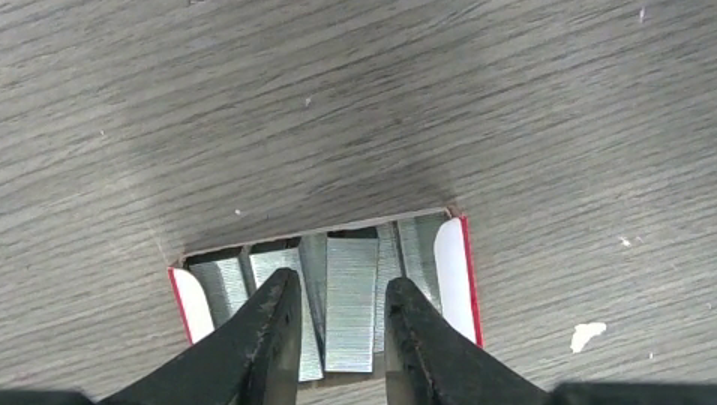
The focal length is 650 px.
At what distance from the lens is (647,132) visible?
15.9 cm

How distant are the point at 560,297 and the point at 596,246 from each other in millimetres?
16

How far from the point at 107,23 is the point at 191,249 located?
58mm

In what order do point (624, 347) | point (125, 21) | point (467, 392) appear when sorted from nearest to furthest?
point (467, 392) → point (125, 21) → point (624, 347)

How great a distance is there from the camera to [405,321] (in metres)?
0.108

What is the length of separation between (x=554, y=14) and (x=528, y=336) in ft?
0.271

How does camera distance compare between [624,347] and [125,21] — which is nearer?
[125,21]

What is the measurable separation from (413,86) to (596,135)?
0.152 ft

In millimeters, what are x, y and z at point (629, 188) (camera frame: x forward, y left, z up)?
(162, -68, 4)

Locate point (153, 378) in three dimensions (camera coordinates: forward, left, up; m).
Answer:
(0.084, 0.027, -0.023)

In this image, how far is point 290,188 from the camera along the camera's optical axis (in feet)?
0.526

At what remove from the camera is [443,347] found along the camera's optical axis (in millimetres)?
96

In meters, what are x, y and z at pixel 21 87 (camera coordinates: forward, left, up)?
(0.152, 0.080, 0.027)

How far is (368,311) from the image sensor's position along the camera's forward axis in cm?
16.2

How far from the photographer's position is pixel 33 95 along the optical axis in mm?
153

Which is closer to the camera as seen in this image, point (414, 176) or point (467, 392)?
point (467, 392)

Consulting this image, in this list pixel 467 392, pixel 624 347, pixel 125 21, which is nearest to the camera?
pixel 467 392

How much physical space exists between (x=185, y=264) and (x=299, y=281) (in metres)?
0.028

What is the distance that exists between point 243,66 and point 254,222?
1.51 inches

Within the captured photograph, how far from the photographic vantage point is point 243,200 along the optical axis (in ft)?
0.528

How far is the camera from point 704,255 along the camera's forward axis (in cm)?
16.8

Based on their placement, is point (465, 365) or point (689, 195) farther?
point (689, 195)

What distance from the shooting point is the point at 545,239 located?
16.6cm
